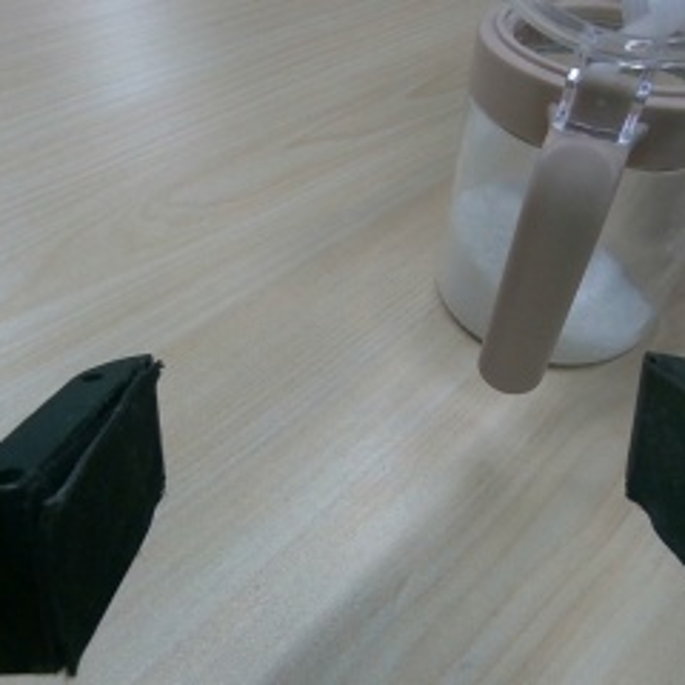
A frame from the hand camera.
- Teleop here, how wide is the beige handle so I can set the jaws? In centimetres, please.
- About 1.6 centimeters
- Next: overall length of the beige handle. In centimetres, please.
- About 6.7 centimeters
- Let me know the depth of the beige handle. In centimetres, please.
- About 13.0 centimeters
